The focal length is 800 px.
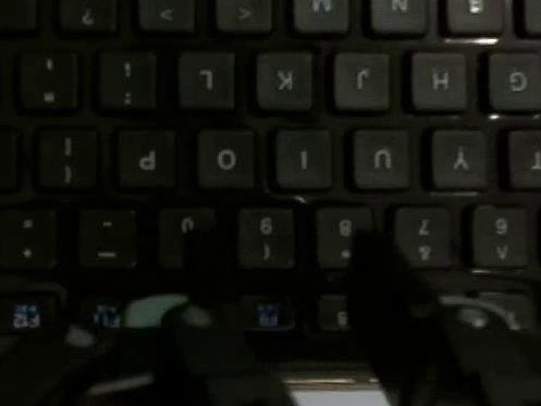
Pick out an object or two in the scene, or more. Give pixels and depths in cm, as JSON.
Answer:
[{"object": "nine key", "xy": [267, 237], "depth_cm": 19.3}]

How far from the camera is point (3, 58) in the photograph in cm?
18.4

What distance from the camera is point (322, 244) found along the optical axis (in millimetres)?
196

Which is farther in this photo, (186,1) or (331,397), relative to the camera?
(331,397)

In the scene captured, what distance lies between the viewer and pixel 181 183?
0.627 ft

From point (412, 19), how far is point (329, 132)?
3.4 cm

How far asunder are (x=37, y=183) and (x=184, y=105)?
1.56 inches

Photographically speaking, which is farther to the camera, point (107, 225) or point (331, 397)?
point (331, 397)

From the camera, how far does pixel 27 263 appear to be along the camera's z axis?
7.15 inches

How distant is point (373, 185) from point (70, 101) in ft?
0.247

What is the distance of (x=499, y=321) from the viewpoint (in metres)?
0.138

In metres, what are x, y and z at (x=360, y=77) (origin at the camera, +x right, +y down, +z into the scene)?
(0.021, -0.030, 0.198)

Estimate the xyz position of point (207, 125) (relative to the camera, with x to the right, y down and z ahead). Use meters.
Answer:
(-0.015, -0.019, 0.192)

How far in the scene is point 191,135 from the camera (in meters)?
0.192

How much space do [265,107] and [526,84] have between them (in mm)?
64

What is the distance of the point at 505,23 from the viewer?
0.682ft

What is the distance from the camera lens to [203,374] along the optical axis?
10.4cm
